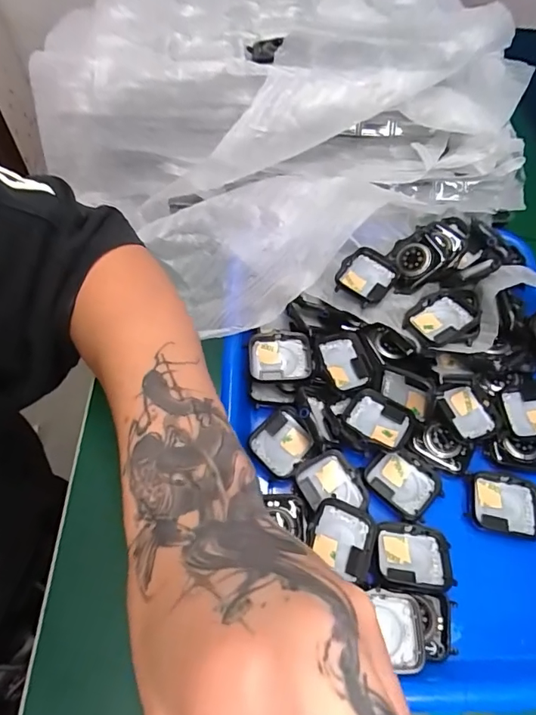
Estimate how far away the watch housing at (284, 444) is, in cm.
31.4
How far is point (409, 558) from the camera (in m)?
0.269
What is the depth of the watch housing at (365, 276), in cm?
34.5
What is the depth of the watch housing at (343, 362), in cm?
33.4
